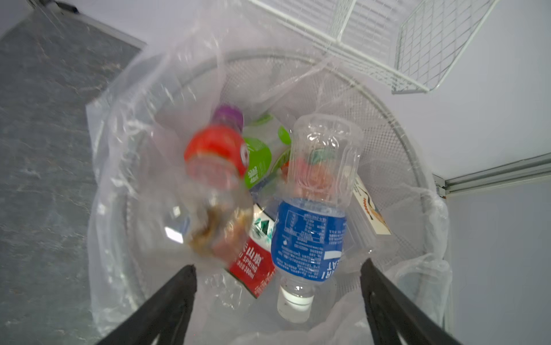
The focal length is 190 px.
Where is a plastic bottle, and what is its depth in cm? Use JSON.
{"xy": [326, 146], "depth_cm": 16.9}
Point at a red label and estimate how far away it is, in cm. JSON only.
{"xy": [253, 268], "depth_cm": 19.1}
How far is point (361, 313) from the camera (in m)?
0.16
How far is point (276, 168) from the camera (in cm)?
24.1
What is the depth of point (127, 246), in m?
0.12
